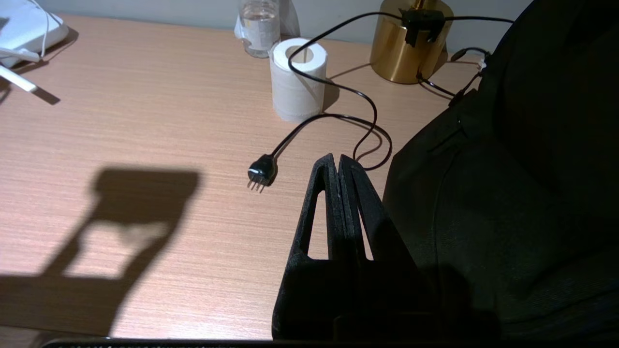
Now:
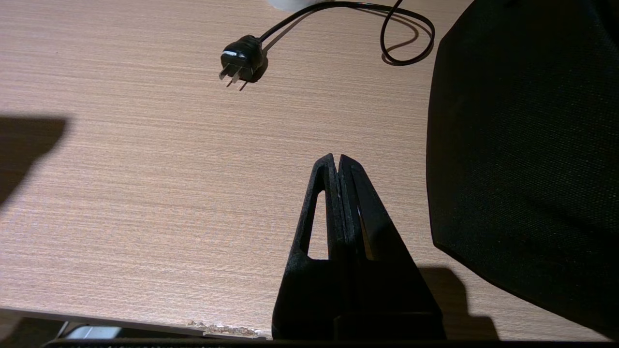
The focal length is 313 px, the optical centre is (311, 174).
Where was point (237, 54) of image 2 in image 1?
[258, 172]
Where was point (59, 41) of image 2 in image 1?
[136, 150]
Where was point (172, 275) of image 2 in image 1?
[226, 322]
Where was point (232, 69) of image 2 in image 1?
[255, 180]
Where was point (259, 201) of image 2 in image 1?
[274, 275]
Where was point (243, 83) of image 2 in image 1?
[262, 187]
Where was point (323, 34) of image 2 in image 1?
[315, 143]
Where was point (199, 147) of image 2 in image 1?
[236, 237]
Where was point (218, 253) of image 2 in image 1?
[251, 308]
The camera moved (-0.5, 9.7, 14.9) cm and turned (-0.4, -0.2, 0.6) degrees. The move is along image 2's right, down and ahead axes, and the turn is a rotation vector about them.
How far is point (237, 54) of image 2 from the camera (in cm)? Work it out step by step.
Match in image 1: (258, 172)
Lens distortion: small
Corrected for the turn = (258, 172) rotated by (0.4, 0.2, -0.6) degrees = (259, 170)
Shift in y = 170 - 54 = 116 px
Pixels from centre = 170 - 174 = -4 px
Depth = (focal length * move down - pixels from centre * move ahead) / shift = (313 * 9.7 - (-4) * 14.9) / 116 = (3036.1 - (-59.6)) / 116 = 3095.7 / 116 = 26.7 cm
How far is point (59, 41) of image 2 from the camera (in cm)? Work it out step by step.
Match in image 1: (136, 150)
Lens distortion: small
Corrected for the turn = (136, 150) rotated by (0.4, 0.2, -0.6) degrees = (137, 150)
Shift in y = 150 - 41 = 109 px
Pixels from centre = 150 - 174 = -24 px
Depth = (focal length * move down - pixels from centre * move ahead) / shift = (313 * 9.7 - (-24) * 14.9) / 109 = (3036.1 - (-357.6)) / 109 = 3393.7 / 109 = 31.1 cm
